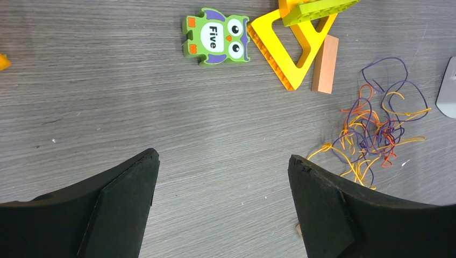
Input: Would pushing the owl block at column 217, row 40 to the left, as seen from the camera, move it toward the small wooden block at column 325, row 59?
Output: no
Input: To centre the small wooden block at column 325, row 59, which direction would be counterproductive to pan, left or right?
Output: left
